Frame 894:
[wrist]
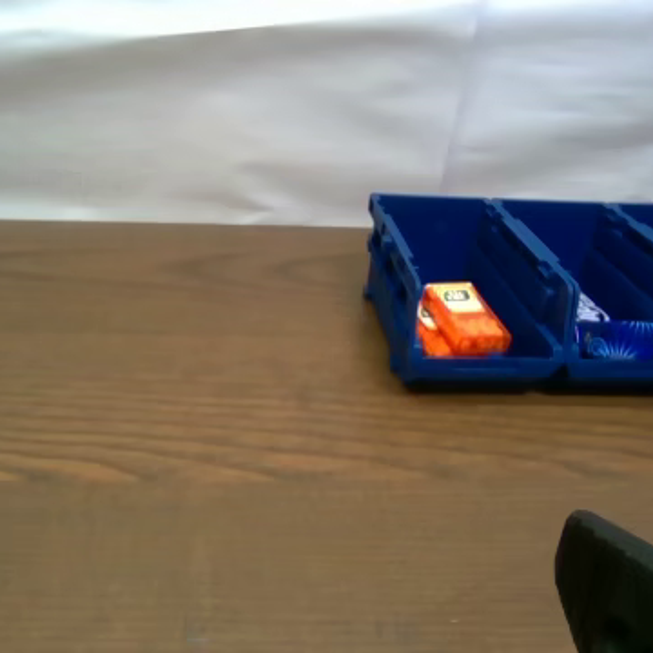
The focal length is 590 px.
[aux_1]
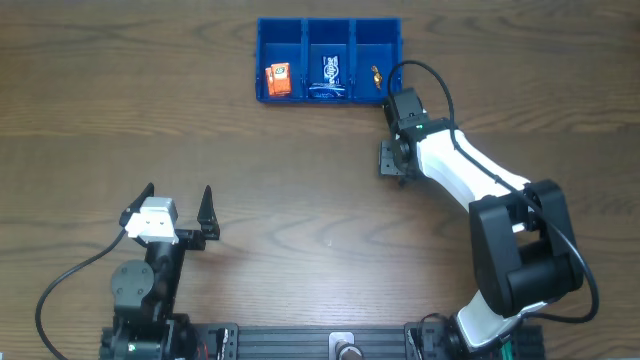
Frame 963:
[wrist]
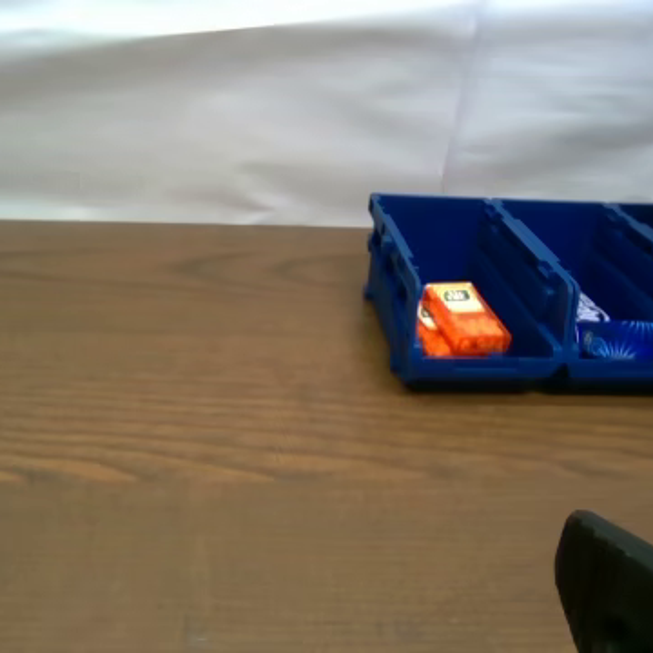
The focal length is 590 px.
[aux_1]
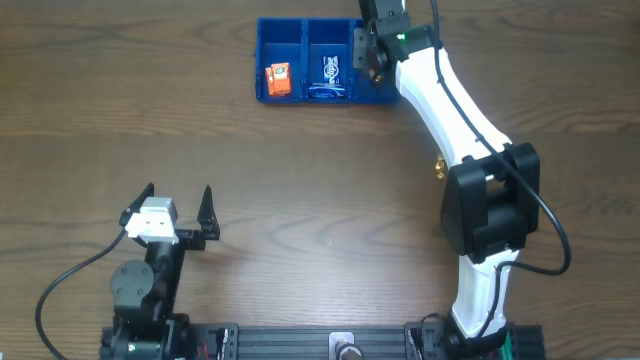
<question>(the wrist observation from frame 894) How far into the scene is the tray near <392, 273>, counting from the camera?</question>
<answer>~40.8 centimetres</answer>
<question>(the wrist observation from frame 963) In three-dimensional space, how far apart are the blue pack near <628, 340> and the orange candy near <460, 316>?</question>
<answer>~10.5 centimetres</answer>
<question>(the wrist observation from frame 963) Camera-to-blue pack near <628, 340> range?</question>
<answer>~37.0 centimetres</answer>
